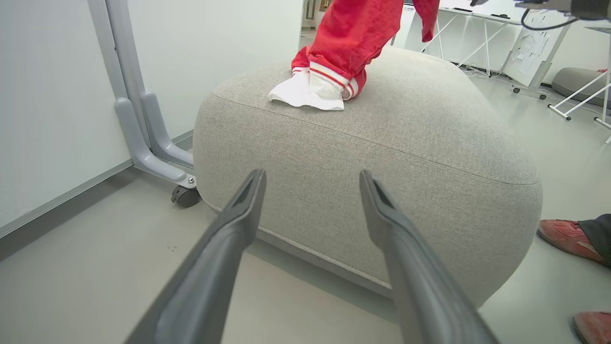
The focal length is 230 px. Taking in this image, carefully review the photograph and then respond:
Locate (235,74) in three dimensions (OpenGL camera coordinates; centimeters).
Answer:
(-26.5, 34.5, -88.2)

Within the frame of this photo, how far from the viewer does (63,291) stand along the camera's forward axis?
386 mm

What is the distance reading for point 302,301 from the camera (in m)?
0.435

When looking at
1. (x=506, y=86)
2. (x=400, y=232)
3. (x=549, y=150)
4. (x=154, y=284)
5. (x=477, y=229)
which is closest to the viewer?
(x=400, y=232)

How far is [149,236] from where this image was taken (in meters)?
0.505

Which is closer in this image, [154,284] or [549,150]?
[154,284]

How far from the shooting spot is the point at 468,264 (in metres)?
0.293

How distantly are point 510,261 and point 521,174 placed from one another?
4.43 inches

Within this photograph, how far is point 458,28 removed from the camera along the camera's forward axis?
2770mm

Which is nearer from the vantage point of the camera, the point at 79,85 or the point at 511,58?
the point at 79,85

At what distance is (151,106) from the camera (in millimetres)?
592

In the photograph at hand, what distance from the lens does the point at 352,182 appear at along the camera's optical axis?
0.308m

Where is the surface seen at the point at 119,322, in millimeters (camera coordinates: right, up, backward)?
(-305, -258, -365)

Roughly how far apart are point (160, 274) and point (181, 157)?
31.3cm

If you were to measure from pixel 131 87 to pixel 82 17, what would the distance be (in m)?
0.161

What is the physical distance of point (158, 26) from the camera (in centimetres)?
55.5

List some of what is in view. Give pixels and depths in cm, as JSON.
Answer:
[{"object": "seat", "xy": [382, 143], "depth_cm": 30.3}]

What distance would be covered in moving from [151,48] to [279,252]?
578 millimetres
